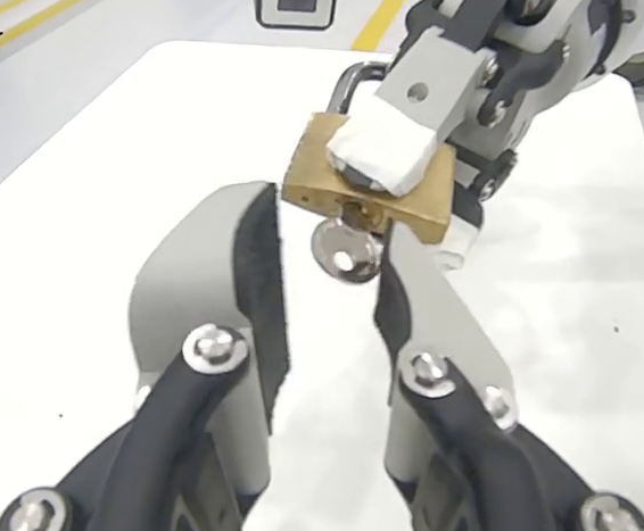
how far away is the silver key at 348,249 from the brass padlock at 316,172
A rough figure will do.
1 inch

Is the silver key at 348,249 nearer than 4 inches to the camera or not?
No

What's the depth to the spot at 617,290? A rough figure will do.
15 inches

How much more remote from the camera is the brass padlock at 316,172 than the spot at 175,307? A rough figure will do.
2 inches

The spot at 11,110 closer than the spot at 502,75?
No

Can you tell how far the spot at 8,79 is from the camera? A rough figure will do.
80 inches

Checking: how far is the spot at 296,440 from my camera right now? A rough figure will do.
13 inches

